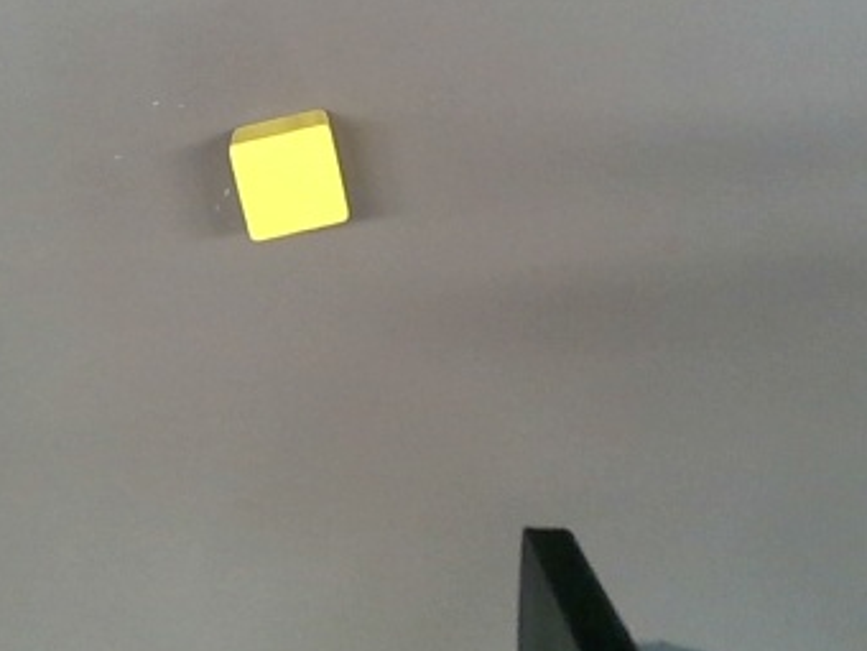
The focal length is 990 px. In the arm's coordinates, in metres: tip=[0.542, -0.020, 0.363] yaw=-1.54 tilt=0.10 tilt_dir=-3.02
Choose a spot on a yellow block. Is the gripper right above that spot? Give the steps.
Yellow block: pixel (284, 162)
Where the gripper would land: (269, 179)
Error right in the picture ≈ 0.007 m
Error up in the picture ≈ 0.008 m
Picture right, in the arm's axes = (cos(yaw), sin(yaw)) = (cos(-1.54), sin(-1.54)) = (0.031, -1.000)
Picture up, in the arm's axes = (-sin(yaw), cos(yaw)) = (1.000, 0.031)
Move = error right × picture right + error up × picture up = 0.007 × (0.031, -1.000) + 0.008 × (1.000, 0.031) = (0.008, -0.007) m
New position = tip + move = (0.542, -0.020) + (0.008, -0.007) = (0.550, -0.027) m
Length of the move = √(0.008² + (-0.007)²) = 0.011 m
Lined up (within 0.02 m)? 0.011 < 0.02, so yes
